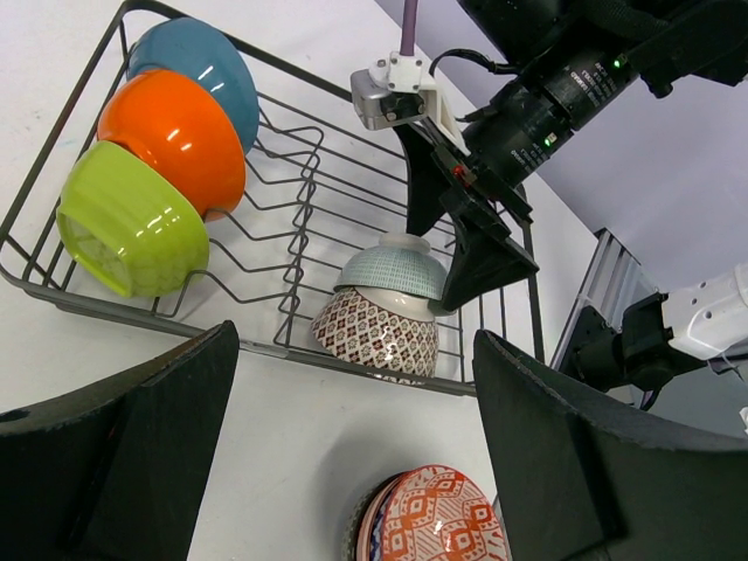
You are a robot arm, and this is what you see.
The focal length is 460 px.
(1) After a 14 centimetres push forward along its pointing axis, is the end effector still shy of the orange bowl near (161, 117)? Answer yes or no.
Solution: yes
(2) Left or right: where is the orange bowl near (161, 117) relative to the jaws?
Solution: left
(3) How much more must the gripper move forward for its fingers to be level with the blue bowl near (188, 47)? Round it. Write numbers in words.
Solution: twenty-six centimetres
(4) What side-to-side motion aligns the claw with the blue bowl near (188, 47)? Round it. Write numbers in words.
Solution: left thirteen centimetres
(5) Whether the lime green bowl near (129, 227) is to the gripper's right. Answer yes or no.
Solution: no
